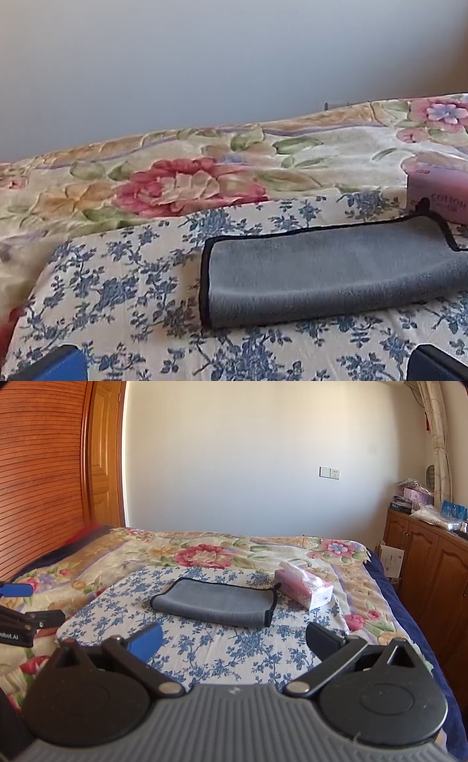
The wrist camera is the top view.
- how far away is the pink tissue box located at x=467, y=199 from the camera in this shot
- 56.6 cm
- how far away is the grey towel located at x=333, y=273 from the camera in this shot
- 49.9 cm
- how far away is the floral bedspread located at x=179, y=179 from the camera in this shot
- 87.6 cm
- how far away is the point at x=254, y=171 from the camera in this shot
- 88.4 cm
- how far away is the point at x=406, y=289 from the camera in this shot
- 43.9 cm
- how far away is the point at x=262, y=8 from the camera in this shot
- 165.9 cm
